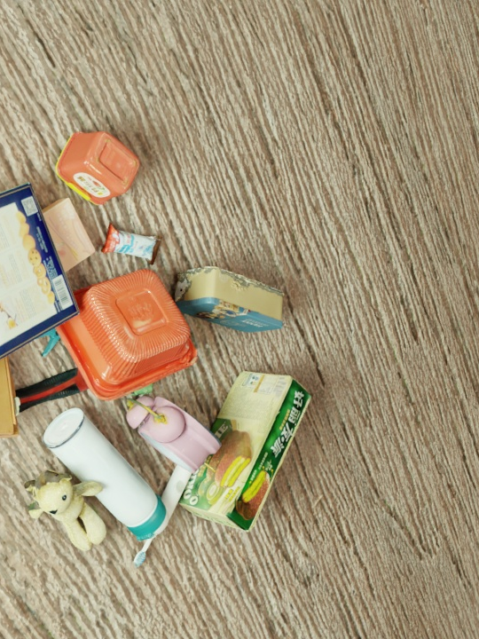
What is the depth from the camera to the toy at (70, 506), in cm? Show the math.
Opposite edges: (25, 488), (103, 488)
Physical size across the line of sight ~ 10.3 cm
Apparent size = 103 - 25 = 78 px
Focal length ~ 810 px
Distance = focal length * physical size / apparent size = 810 * 10.3 / 78 = 107.0 cm
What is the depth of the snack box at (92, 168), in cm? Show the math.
Opposite edges: (67, 142), (130, 188)
Physical size across the line of sight ~ 10.5 cm
Apparent size = sqrt((130 - 67)**2 + (188 - 142)**2) = 78 px
Distance = focal length * physical size / apparent size = 810 * 10.5 / 78 = 109.0 cm
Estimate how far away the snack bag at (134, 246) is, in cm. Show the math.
Opposite edges: (105, 237), (158, 252)
Physical size across the line of sight ~ 7.8 cm
Apparent size = sqrt((158 - 105)**2 + (252 - 237)**2) = 55 px
Distance = focal length * physical size / apparent size = 810 * 7.8 / 55 = 114.9 cm
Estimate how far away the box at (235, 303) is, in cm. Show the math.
Opposite edges: (175, 282), (282, 316)
Physical size across the line of sight ~ 17.1 cm
Apparent size = sqrt((282 - 175)**2 + (316 - 282)**2) = 112 px
Distance = focal length * physical size / apparent size = 810 * 17.1 / 112 = 123.7 cm
